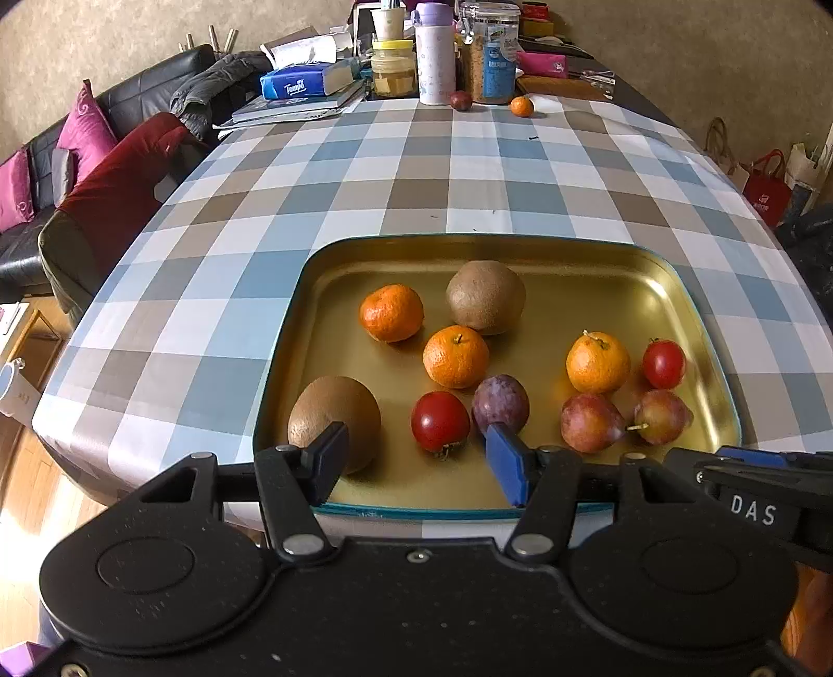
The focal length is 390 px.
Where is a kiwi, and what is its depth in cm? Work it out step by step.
Position in the image: (331, 398)
Opposite edges: (298, 397), (379, 443)
Apparent span = √((379 - 298)² + (443 - 397)²) = 93 px
Real span ≈ 5.4 cm
Distance from the camera = focal length · real span / apparent span = 390 · 5.4 / 93 = 22.6 cm
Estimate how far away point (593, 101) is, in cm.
58.4
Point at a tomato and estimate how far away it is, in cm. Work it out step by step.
Position in the image: (441, 424)
Opposite edges: (420, 398), (457, 445)
Apparent span = √((457 - 420)² + (445 - 398)²) = 60 px
Real span ≈ 3.5 cm
Distance from the camera = focal length · real span / apparent span = 390 · 3.5 / 60 = 22.8 cm
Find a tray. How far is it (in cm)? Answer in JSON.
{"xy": [620, 290], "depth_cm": 30.7}
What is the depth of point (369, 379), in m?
0.269
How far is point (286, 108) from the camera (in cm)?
62.8
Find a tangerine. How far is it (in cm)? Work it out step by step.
Position in the image: (455, 355)
Opposite edges: (423, 356), (489, 356)
Apparent span = 489 - 423 = 66 px
Real span ≈ 4.3 cm
Distance from the camera = focal length · real span / apparent span = 390 · 4.3 / 66 = 25.4 cm
